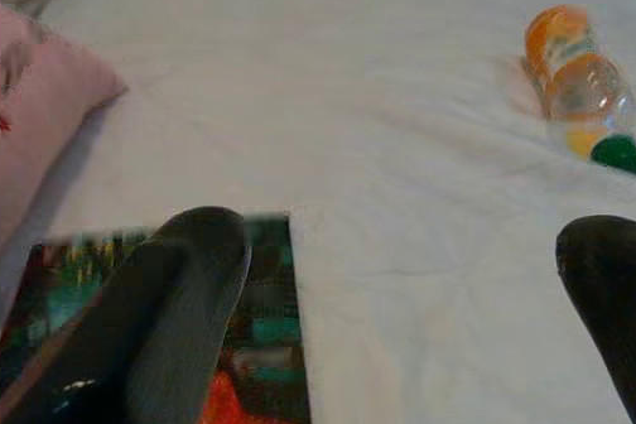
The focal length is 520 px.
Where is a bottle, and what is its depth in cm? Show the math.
Position in the image: (589, 109)
Opposite edges: (542, 112), (623, 80)
Size in pixels = √((623 - 542)² + (112 - 80)²) = 87 px
Real size ≈ 6.4 cm
Depth = focal length × real size / size in pixels = 520 × 6.4 / 87 = 38.3 cm
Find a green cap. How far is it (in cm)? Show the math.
Position in the image: (618, 150)
Opposite edges: (616, 167), (625, 136)
Size in pixels = √((625 - 616)² + (167 - 136)²) = 32 px
Real size ≈ 2.2 cm
Depth = focal length × real size / size in pixels = 520 × 2.2 / 32 = 35.8 cm
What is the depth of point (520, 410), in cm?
24.0
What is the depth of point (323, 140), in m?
0.396
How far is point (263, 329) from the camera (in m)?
0.265
